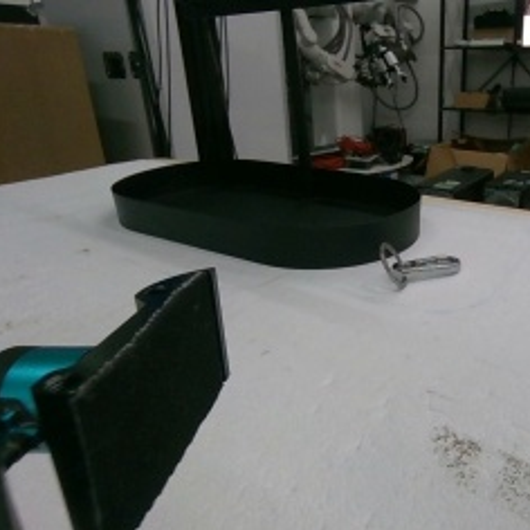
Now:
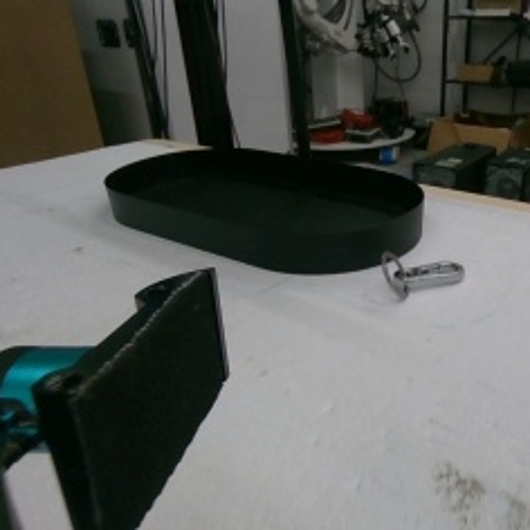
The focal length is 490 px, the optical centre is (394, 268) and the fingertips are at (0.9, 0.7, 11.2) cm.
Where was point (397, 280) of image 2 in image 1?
[395, 271]
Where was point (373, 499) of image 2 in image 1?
[373, 458]
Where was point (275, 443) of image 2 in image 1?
[277, 412]
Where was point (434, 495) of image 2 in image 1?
[432, 454]
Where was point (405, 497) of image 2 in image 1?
[404, 456]
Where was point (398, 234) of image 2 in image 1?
[397, 228]
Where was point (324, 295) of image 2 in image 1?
[324, 286]
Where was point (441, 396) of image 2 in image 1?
[438, 370]
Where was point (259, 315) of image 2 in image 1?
[261, 304]
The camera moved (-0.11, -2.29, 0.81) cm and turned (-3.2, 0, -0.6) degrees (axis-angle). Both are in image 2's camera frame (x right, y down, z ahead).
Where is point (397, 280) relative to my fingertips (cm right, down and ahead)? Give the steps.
In image 1: (395, 271)
Lens distortion: small
Corrected for the turn = (395, 271) rotated by (3.2, 0, 0.6) degrees = (395, 244)
Disparity in y = 244 − 280 = -36 px
Pixels from centre = 244 − 268 = -24 px
Depth = (focal length × move down − pixels from centre × move ahead) / disparity = (490 × (-2.29) − (-24) × 0.81) / (-36) = (-1122.1 − (-19.44)) / (-36) = -1102.66 / (-36) = 30.6 cm
Right of the camera = (x − centre x) × depth / focal length = (397 − 394) × 30.6 / 490 = 0.2 cm
Down from the camera = (y − centre y) × depth / focal length = (280 − 268) × 30.6 / 490 = 0.7 cm
Offset = (right, down, depth) − fingertips = (0.2, 0.7, 30.6) − (0.9, 0.7, 11.2) = (-0.7, 0.0, 19.4) cm
Between the fingers? no
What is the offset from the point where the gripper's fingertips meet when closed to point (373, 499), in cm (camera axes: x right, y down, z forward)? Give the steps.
In image 1: (373, 458)
Lens distortion: small
Corrected for the turn = (373, 458) rotated by (3.2, 0, 0.6) degrees = (372, 427)
Disparity in y = 427 − 499 = -72 px
Pixels from centre = 427 − 268 = 159 px
Depth = (focal length × move down − pixels from centre × move ahead) / disparity = (490 × (-2.29) − 159 × 0.81) / (-72) = (-1122.1 − 128.79) / (-72) = -1250.89 / (-72) = 17.4 cm
Right of the camera = (x − centre x) × depth / focal length = (373 − 394) × 17.4 / 490 = -0.7 cm
Down from the camera = (y − centre y) × depth / focal length = (499 − 268) × 17.4 / 490 = 8.2 cm
Offset = (right, down, depth) − fingertips = (-0.7, 8.2, 17.4) − (0.9, 0.7, 11.2) = (-1.6, 7.5, 6.2) cm
Between the fingers? no
